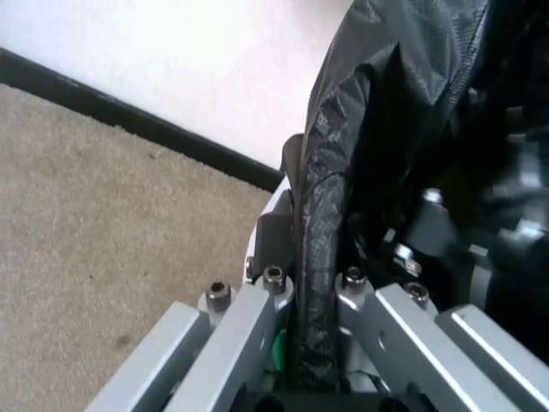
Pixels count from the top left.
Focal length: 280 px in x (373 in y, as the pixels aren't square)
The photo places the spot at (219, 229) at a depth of 0.560 m.
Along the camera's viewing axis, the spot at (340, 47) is 0.102 m out.
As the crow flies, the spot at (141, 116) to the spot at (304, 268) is 0.551 m.
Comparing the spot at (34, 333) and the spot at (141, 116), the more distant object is the spot at (141, 116).
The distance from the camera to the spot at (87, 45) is 0.465 m.
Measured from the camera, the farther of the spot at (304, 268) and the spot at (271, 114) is the spot at (271, 114).
